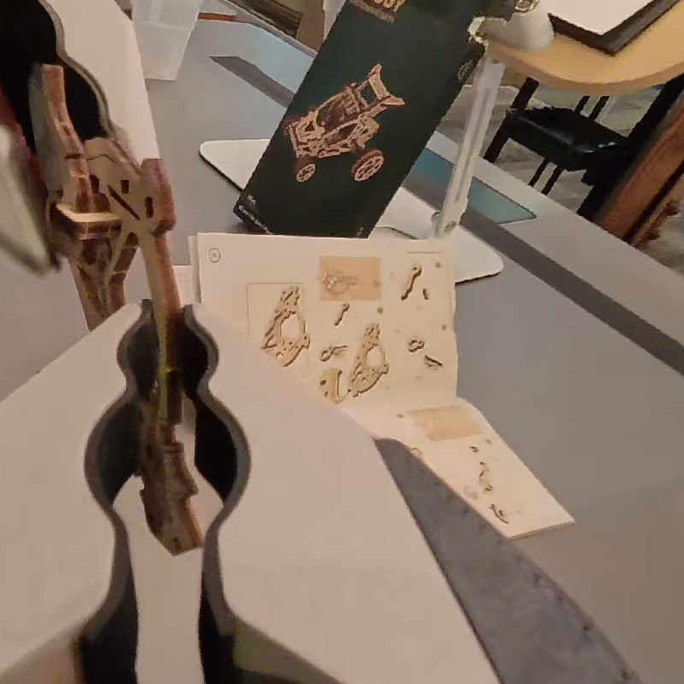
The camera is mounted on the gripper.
Comparing point (386,458) with the folded instruction leaflet located at (354,335), the object at greater depth is the folded instruction leaflet located at (354,335).
Comparing point (681,37) with point (92,459), the object at greater depth is point (681,37).
Comparing point (5,621) with point (645,424), the object at greater depth is point (645,424).
Comparing point (241,375) with point (405,67), the object at greater depth is point (405,67).
A straight line from point (241,375) to the folded instruction leaflet located at (354,335) would be 0.262 m long.
The straight-line distance between point (405,67) and point (681,37) is 0.130 m.
